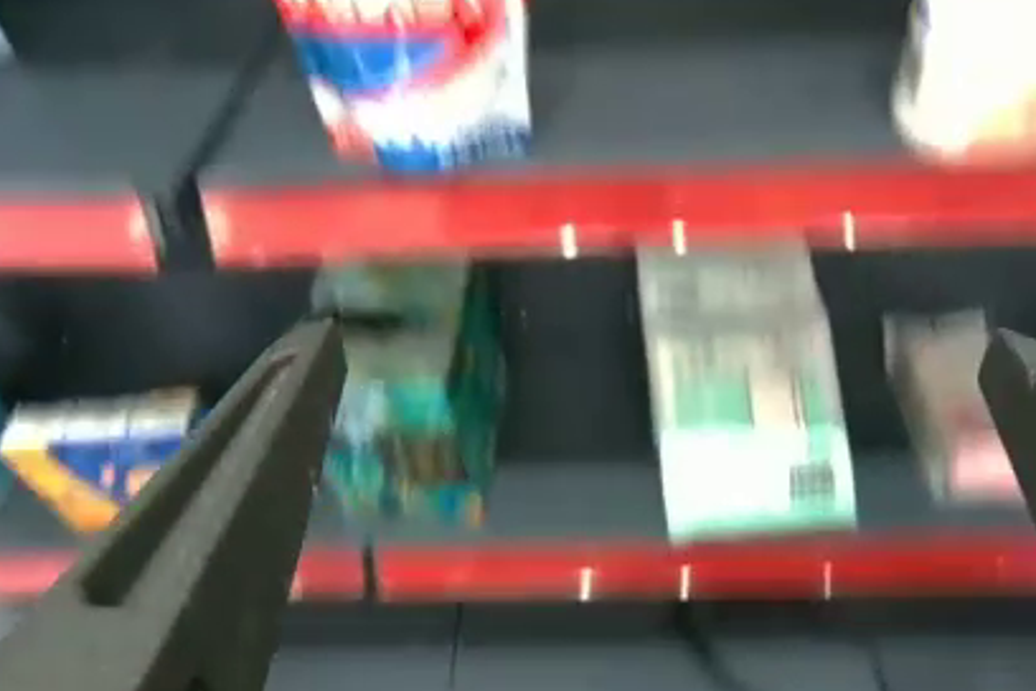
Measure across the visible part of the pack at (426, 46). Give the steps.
Actual size ≈ 12.4 cm
Opposite edges: (295, 46), (524, 46)
Apparent size = 524 - 295 = 229 px
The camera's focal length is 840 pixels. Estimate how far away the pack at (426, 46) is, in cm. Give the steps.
Depth = focal length · actual size / apparent size = 840 · 12.4 / 229 = 45.5 cm
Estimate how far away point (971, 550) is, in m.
0.744
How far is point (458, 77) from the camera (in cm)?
43.7
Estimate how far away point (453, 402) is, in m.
0.654
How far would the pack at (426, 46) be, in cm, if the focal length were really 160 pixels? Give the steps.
Depth = focal length · actual size / apparent size = 160 · 12.4 / 229 = 8.7 cm
